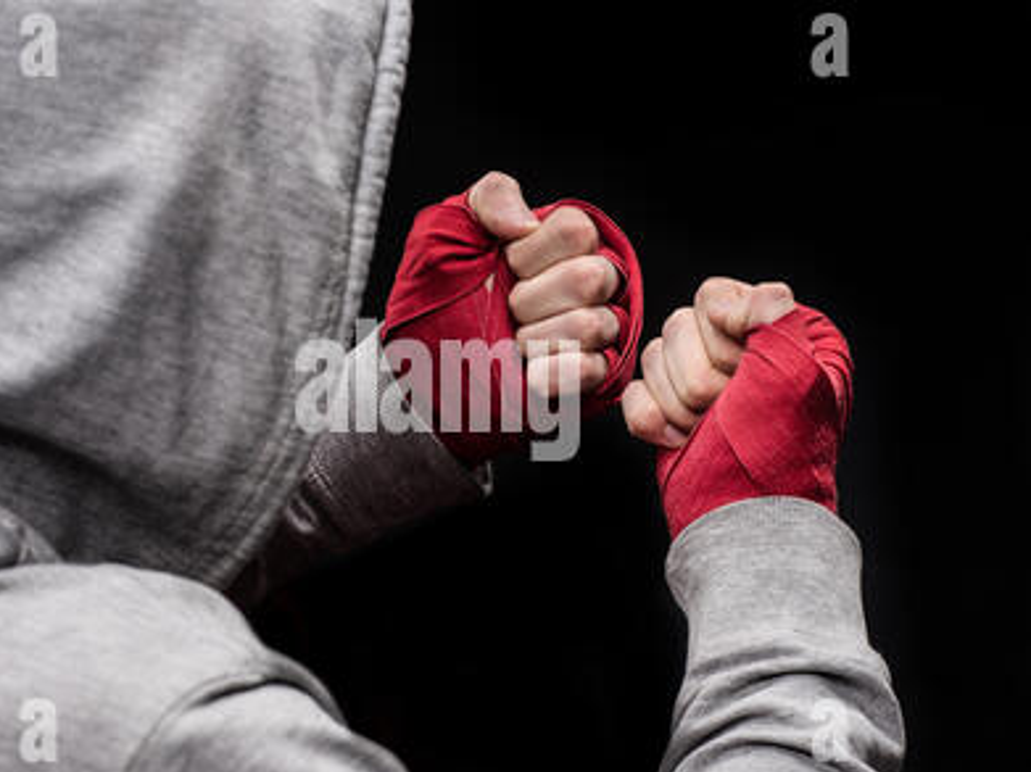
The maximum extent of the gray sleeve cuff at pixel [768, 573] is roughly 3.6 in.
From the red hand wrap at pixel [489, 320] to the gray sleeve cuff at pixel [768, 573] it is 7.3 in.
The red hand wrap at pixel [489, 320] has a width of 5.0 in.
